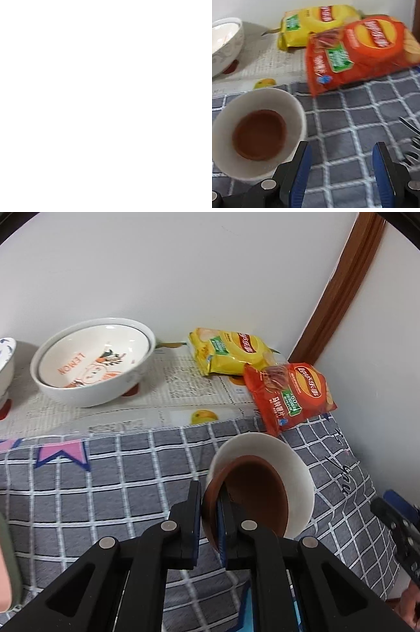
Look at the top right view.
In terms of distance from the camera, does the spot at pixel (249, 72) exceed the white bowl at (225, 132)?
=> Yes
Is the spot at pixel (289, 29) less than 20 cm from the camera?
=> No
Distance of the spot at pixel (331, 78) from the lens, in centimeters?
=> About 27.7 cm
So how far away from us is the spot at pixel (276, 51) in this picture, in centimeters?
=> About 40.8 cm
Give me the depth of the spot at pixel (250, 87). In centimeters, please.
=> About 33.4 cm
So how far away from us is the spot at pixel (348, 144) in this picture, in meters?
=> About 0.239 m
